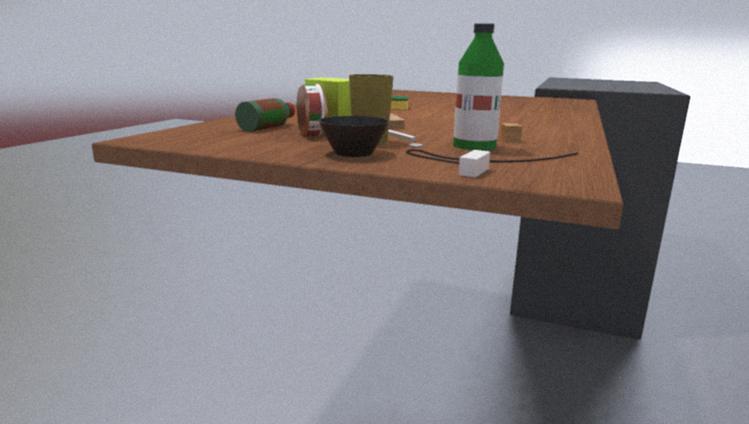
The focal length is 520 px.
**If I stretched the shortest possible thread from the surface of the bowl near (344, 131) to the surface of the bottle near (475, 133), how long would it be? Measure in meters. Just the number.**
0.118

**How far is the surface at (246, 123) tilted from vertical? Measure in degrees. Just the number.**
0

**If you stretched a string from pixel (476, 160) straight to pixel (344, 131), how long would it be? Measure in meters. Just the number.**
0.184

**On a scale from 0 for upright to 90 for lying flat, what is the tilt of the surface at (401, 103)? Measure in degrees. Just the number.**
2

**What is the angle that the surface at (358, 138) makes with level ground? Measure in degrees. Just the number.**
64

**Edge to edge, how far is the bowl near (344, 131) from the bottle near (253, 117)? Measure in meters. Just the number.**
0.182

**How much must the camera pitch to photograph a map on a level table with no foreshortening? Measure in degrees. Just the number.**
72

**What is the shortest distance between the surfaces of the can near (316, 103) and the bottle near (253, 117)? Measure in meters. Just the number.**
0.049

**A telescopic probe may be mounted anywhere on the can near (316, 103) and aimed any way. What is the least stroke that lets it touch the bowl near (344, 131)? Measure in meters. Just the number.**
0.068

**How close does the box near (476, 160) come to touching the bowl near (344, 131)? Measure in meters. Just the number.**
0.128

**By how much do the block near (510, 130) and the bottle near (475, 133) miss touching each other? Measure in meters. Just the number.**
0.041

